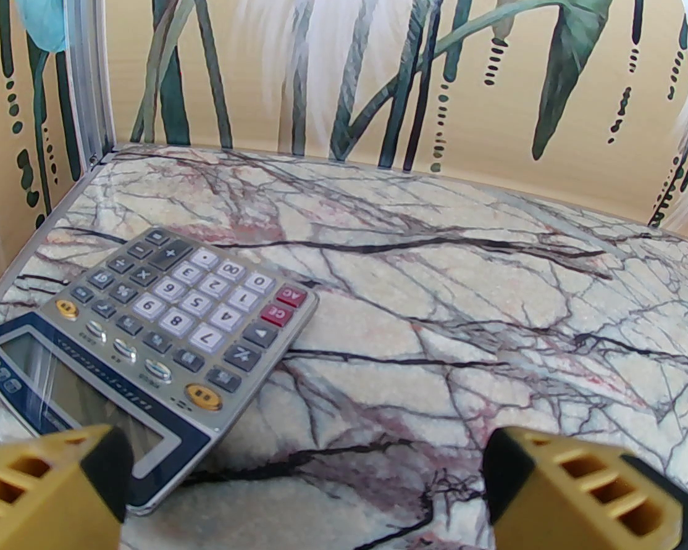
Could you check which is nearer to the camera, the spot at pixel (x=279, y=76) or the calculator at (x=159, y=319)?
The calculator at (x=159, y=319).
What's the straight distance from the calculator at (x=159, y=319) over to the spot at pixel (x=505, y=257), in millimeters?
276 millimeters.
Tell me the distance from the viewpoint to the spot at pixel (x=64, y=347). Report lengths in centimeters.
17.4 centimeters.
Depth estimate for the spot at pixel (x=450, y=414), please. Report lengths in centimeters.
22.2 centimeters.
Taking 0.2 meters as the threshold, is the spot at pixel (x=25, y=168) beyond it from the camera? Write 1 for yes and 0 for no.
1
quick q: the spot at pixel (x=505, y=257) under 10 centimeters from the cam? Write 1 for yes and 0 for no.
0
